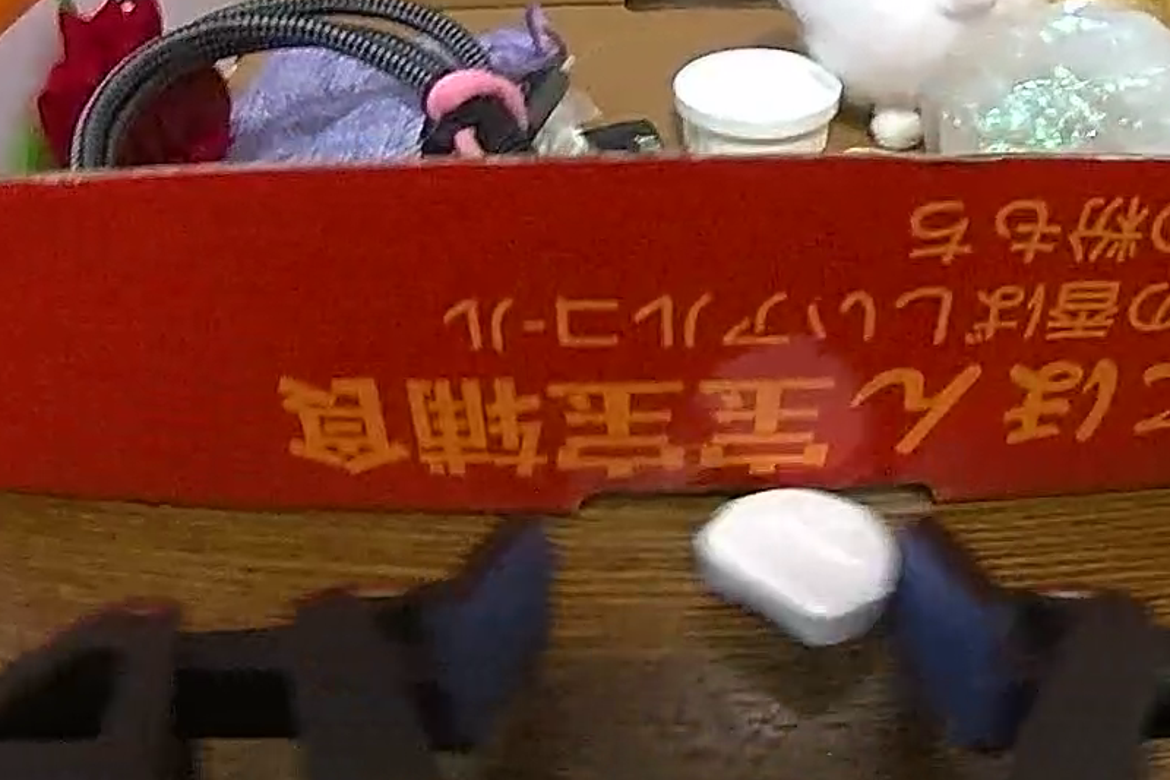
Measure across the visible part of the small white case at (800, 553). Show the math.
True span ≈ 2.1 cm
Edges: (763, 618), (836, 494)
Span in the image = sqrt((836 - 763)^2 + (618 - 494)^2) = 144 px
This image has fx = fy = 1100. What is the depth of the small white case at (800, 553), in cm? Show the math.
Distance from the camera = focal length * true span / span in the image = 1100 * 2.1 / 144 = 16.0 cm
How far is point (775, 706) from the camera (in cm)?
15.1
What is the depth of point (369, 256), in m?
0.141
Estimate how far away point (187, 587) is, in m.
0.163
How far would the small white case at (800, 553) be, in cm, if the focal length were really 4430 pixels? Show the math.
Distance from the camera = focal length * true span / span in the image = 4430 * 2.1 / 144 = 64.6 cm
